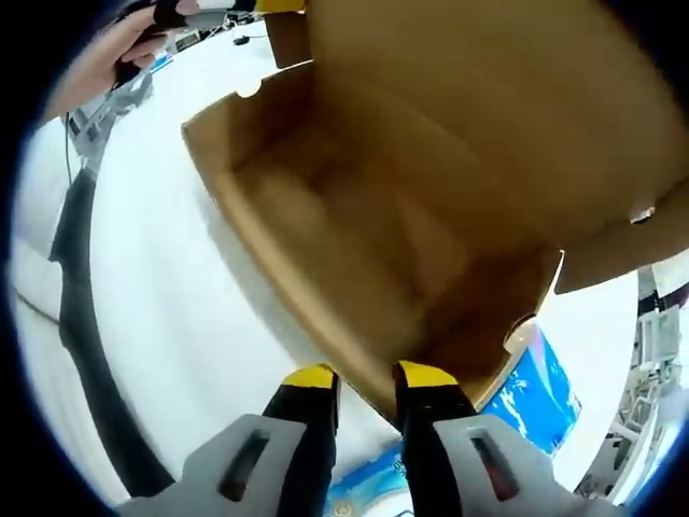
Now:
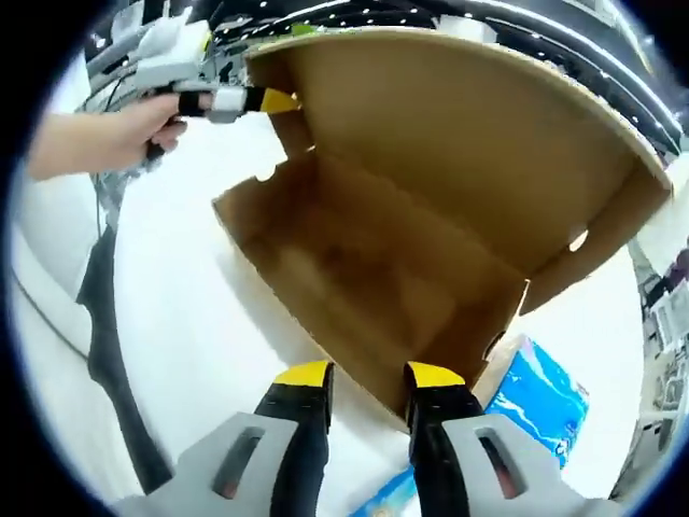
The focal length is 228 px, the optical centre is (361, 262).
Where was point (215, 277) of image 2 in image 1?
[191, 219]
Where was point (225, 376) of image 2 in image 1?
[196, 336]
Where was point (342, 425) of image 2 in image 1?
hidden
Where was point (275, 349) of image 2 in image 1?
[249, 306]
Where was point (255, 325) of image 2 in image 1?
[229, 276]
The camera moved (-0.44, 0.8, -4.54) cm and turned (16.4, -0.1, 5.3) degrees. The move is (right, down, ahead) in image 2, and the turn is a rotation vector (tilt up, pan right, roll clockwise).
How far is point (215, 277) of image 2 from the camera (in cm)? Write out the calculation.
In image 1: (191, 219)
Lens distortion: too large to triangulate
Depth by eye ≈ 24.6 cm
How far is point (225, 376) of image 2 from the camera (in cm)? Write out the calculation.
In image 1: (196, 336)
Lens distortion: too large to triangulate
Depth by eye ≈ 17.7 cm
